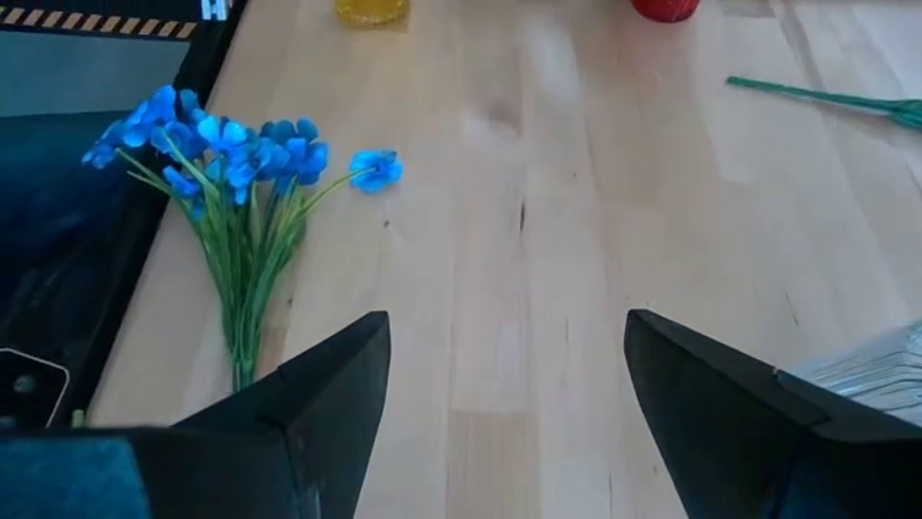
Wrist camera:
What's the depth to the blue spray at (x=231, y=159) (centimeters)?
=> About 27.5 cm from the camera.
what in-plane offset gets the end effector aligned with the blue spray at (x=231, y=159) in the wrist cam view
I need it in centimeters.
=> Roughly 14.5 cm to the left and 1.2 cm up.
